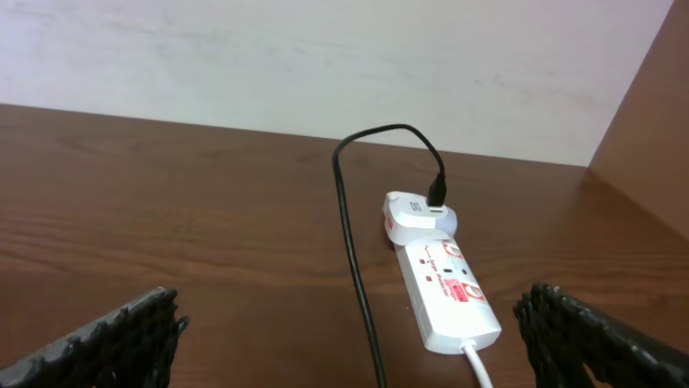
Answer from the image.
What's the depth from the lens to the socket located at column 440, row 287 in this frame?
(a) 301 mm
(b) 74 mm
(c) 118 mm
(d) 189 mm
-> a
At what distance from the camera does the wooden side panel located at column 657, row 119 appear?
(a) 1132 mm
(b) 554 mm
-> b
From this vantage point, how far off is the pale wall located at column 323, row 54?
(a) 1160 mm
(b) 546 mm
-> b
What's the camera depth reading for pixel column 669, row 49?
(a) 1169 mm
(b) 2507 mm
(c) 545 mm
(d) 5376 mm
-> c
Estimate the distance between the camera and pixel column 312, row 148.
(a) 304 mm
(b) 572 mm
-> b
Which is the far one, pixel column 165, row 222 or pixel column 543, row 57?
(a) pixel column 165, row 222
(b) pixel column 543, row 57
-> b
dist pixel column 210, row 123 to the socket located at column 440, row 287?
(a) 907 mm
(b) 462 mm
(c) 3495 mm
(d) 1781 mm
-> b
